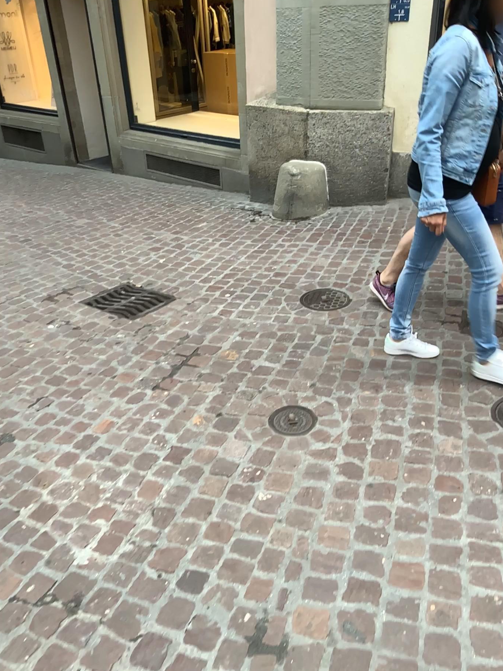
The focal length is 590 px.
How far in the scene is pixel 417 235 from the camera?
8.09ft

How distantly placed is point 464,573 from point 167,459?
3.72 feet

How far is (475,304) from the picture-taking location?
2388mm

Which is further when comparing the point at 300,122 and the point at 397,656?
the point at 300,122

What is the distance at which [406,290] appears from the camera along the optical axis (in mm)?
2738

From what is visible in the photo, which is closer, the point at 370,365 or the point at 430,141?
the point at 430,141

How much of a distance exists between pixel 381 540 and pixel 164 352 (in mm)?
1585

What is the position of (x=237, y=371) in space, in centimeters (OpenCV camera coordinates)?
(-7, 17, 285)

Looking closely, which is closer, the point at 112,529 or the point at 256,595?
the point at 256,595

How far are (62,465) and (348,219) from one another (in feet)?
10.1

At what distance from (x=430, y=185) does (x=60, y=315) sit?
2346mm

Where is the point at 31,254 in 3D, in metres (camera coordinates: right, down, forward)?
(-1.71, -0.63, 4.59)

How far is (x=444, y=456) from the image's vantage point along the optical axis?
2.17 meters

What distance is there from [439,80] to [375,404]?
1272mm

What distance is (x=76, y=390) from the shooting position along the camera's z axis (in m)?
2.80

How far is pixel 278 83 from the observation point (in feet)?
15.4

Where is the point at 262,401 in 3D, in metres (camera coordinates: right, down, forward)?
(0.05, 0.29, 2.61)

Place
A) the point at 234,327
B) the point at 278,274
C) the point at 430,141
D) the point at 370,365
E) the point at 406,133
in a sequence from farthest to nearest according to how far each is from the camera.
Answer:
the point at 406,133 > the point at 278,274 > the point at 234,327 > the point at 370,365 > the point at 430,141

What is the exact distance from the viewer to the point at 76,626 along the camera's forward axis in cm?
168

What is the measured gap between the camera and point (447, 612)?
1.62 metres

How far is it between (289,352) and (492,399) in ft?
3.18

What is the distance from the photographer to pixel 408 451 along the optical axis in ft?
7.29

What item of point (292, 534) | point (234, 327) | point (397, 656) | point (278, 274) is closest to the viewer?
point (397, 656)
